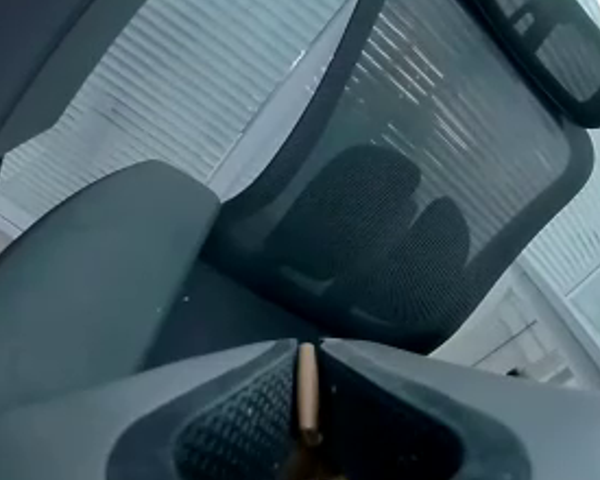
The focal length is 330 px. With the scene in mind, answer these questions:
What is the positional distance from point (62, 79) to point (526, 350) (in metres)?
1.41

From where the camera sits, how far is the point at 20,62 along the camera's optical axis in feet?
0.64

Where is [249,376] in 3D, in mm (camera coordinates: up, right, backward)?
(-38, -14, -90)

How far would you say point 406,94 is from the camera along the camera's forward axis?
40.0 centimetres

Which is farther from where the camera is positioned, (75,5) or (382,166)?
(382,166)

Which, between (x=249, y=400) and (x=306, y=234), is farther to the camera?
(x=306, y=234)

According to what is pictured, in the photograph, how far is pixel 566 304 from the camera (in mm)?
580

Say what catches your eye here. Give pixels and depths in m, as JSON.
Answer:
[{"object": "bag", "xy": [306, 393], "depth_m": 0.108}]

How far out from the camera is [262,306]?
0.51 metres

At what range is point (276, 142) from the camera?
567 mm

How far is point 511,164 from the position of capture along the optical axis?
467 mm

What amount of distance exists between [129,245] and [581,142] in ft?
2.24

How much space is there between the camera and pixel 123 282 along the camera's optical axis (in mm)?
158

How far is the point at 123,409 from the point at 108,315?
0.281ft

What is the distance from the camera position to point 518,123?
0.44 metres

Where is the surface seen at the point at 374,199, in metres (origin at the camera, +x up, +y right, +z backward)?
(0.054, 0.102, -0.444)

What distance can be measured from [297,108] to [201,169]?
0.719 feet

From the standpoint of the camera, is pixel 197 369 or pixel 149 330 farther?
pixel 149 330
